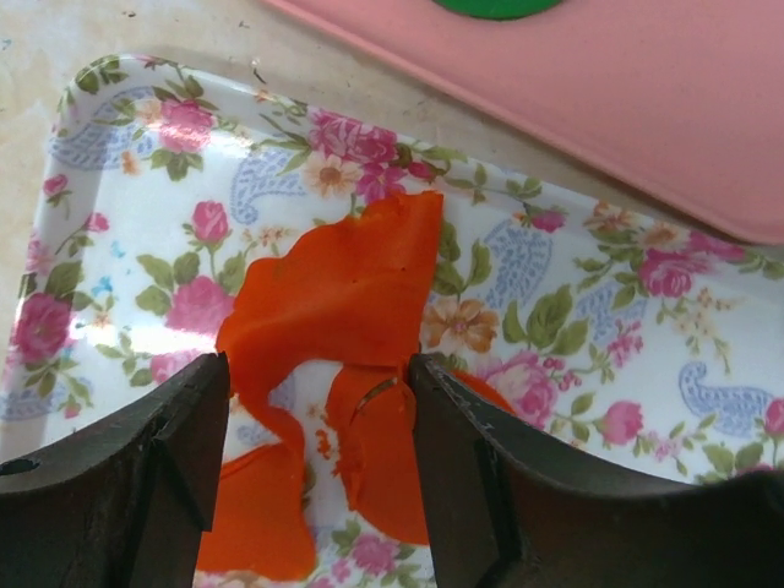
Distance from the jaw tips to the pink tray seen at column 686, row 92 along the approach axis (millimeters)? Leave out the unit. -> 70
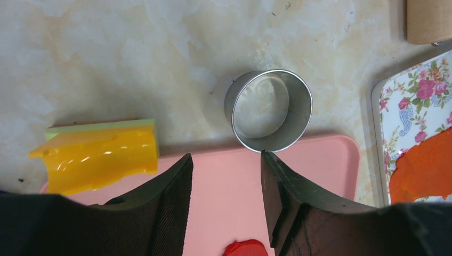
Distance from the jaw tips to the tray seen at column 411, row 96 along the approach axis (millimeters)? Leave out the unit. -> 111
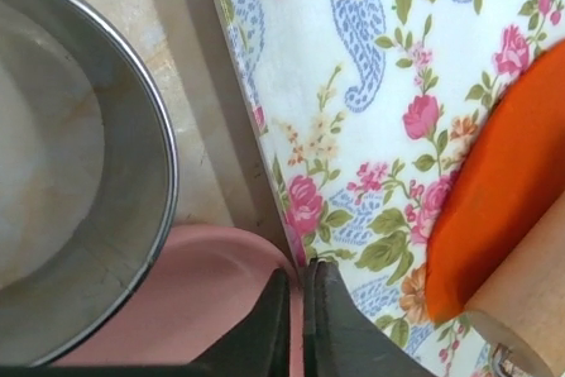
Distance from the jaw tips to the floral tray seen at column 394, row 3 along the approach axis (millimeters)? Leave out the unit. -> 67
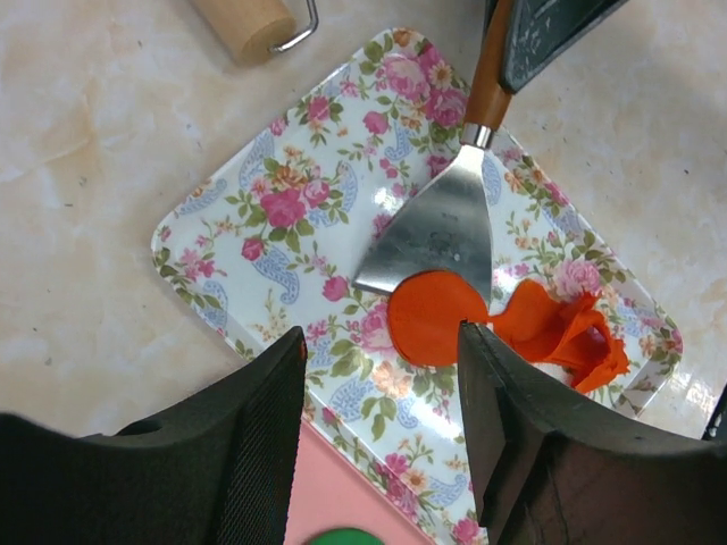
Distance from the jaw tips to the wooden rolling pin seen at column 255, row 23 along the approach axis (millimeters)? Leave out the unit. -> 193
